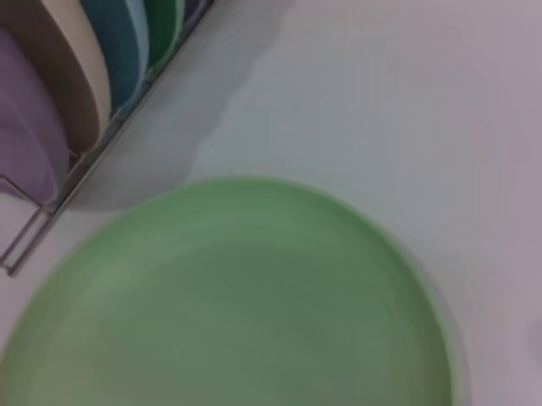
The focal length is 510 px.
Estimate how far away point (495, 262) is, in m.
0.289
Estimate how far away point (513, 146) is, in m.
0.305
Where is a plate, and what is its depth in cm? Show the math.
Position in the image: (240, 292)
Endpoints: (40, 292), (423, 292)
Size in the image = 423 - 40 = 383 px
Real size ≈ 21.4 cm
Distance = focal length · real size / size in the image = 510 · 21.4 / 383 = 28.5 cm
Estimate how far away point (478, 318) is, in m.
0.279
